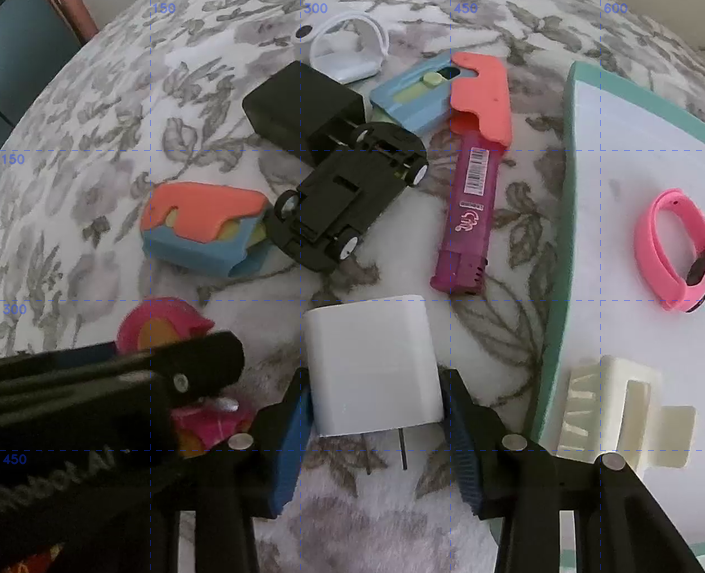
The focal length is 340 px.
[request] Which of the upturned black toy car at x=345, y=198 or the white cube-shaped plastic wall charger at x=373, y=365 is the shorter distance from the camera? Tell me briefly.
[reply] The closer one is the white cube-shaped plastic wall charger.
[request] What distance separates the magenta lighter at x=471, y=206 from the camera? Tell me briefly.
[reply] Its depth is about 13.2 centimetres.
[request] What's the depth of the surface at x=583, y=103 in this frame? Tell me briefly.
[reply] 14.7 centimetres or so.
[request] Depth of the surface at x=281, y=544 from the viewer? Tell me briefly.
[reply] Estimated at 10.9 centimetres.
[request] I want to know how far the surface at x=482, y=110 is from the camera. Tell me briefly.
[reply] 13.8 centimetres, roughly.
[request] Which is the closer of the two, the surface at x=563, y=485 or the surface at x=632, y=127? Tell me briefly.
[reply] The surface at x=563, y=485 is the nearer one.
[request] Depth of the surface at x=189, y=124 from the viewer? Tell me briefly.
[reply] 19.7 centimetres, roughly.
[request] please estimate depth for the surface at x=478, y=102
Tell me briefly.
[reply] Looks like 14.0 centimetres.
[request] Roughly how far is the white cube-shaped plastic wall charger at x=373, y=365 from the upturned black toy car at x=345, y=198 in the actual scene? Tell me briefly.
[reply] About 6.2 centimetres apart.
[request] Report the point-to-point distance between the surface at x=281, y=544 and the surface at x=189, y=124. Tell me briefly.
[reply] Approximately 24.6 centimetres.
